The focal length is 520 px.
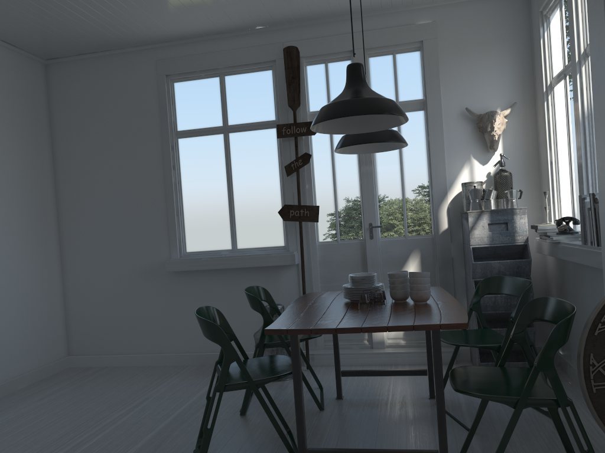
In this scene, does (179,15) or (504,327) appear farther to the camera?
(179,15)

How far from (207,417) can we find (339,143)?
254 centimetres

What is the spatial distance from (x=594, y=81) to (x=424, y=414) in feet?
8.40

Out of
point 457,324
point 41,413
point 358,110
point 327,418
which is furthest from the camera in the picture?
point 41,413

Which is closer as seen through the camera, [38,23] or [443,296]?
[443,296]

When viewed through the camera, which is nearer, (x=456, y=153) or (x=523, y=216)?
(x=523, y=216)

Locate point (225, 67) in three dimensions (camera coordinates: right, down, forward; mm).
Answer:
(-850, -1874, 5819)

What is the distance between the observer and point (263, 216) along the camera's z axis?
5832 mm

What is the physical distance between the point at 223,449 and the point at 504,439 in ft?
6.23

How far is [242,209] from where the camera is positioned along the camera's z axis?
19.3ft

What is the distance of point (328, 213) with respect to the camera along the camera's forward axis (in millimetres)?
5686

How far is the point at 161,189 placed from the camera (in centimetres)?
599

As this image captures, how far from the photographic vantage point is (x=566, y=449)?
3.06 metres

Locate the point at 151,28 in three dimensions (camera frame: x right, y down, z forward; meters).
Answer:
(-1.58, -2.18, 5.48)

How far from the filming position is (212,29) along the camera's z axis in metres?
5.64

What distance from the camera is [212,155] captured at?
233 inches

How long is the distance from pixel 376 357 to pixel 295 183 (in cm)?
202

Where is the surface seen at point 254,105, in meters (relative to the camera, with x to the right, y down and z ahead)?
(-0.53, -1.45, 5.81)

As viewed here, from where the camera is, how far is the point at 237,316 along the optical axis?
19.2 feet

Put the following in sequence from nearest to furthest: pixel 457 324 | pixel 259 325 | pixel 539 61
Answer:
1. pixel 457 324
2. pixel 539 61
3. pixel 259 325

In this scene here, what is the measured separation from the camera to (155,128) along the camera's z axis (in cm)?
598

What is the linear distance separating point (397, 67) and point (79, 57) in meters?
3.67

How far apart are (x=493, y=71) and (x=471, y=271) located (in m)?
2.08
